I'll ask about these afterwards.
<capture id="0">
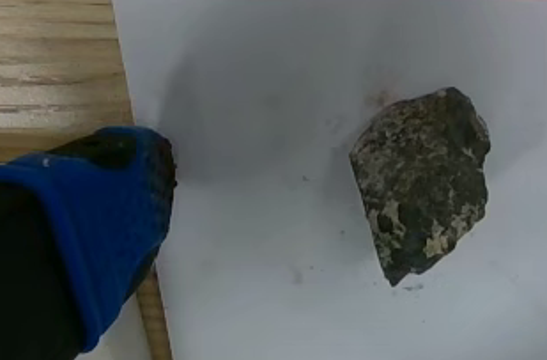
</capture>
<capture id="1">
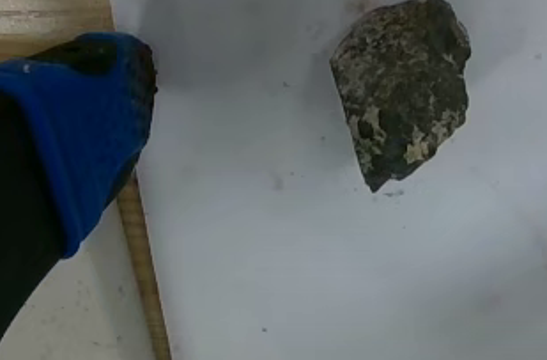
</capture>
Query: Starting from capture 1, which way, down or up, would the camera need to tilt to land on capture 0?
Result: up
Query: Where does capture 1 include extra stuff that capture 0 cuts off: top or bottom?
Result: bottom
